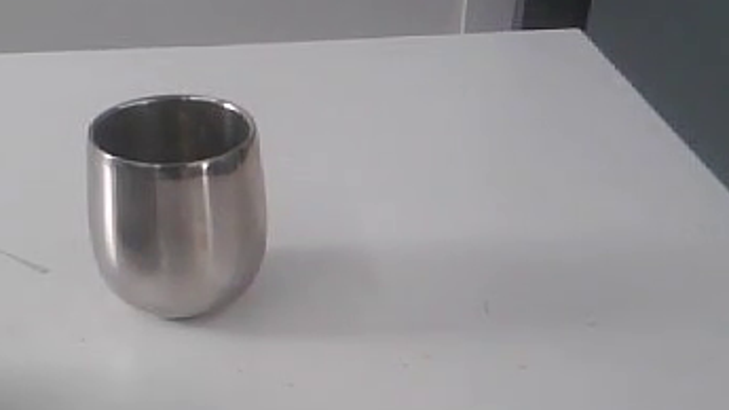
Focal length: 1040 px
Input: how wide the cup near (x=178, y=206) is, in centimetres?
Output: 7.1 centimetres
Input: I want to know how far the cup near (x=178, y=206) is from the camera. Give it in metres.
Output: 0.397 metres
